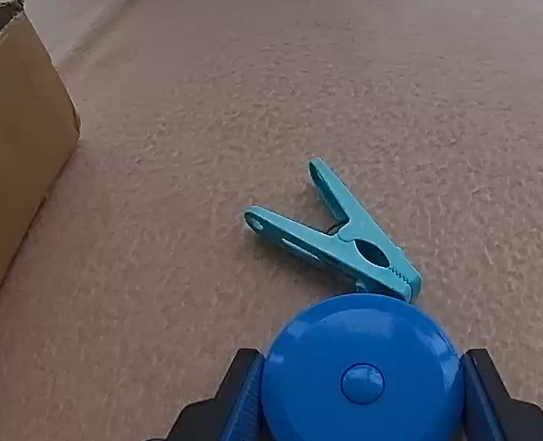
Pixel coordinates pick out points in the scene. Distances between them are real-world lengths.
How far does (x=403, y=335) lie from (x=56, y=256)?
4.82 inches

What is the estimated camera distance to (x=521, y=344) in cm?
11.8

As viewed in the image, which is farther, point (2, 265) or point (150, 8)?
point (150, 8)

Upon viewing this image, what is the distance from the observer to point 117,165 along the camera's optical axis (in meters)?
0.18

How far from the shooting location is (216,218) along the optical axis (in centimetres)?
15.9

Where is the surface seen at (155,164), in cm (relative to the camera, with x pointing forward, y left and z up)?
(17.8, 4.4, 2.1)

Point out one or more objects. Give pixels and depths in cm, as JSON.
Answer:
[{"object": "teal clip", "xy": [334, 241], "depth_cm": 13.3}, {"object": "blue round disc", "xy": [362, 389], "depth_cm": 10.0}]

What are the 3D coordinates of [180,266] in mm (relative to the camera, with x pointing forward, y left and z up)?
(151, 29, -14)

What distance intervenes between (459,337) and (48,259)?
0.14 metres

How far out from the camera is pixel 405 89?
182mm

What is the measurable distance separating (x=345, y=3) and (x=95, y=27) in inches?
5.56

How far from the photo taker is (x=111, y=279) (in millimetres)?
152

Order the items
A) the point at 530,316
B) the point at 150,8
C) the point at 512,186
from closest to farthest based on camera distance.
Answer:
1. the point at 530,316
2. the point at 512,186
3. the point at 150,8

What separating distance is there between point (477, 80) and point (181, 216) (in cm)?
12.8

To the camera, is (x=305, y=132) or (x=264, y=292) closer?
(x=264, y=292)

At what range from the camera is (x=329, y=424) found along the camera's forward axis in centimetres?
9.9

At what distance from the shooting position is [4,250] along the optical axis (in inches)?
6.06

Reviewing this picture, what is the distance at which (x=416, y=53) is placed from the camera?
0.19 meters
